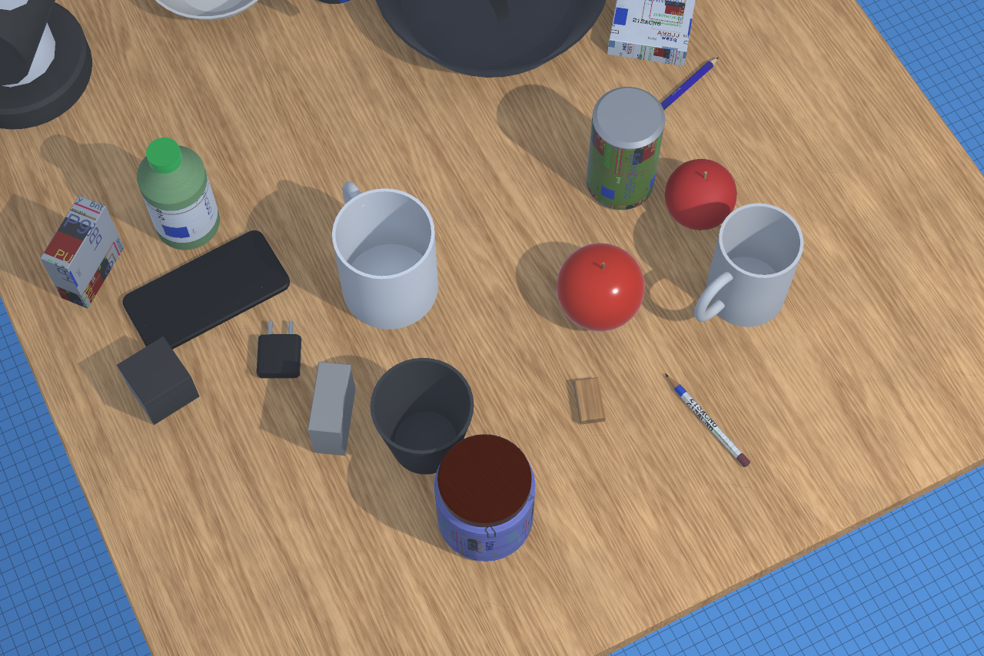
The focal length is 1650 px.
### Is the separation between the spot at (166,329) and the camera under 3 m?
Yep

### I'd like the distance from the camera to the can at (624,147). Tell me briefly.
I'd estimate 1.48 m.

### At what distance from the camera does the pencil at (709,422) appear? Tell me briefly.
About 1.49 m from the camera.

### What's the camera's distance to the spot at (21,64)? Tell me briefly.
Roughly 1.53 m from the viewpoint.

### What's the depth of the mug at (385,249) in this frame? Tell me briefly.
It's roughly 1.57 m from the lens.

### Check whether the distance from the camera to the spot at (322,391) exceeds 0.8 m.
Yep

